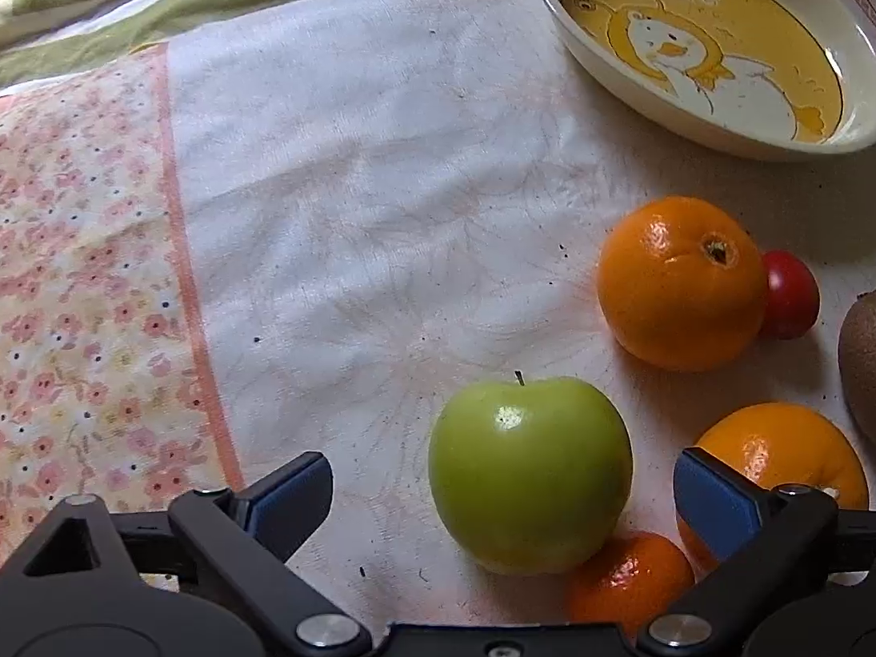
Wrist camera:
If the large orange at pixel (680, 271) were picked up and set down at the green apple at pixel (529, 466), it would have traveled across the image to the left.
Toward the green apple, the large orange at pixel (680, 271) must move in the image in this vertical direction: down.
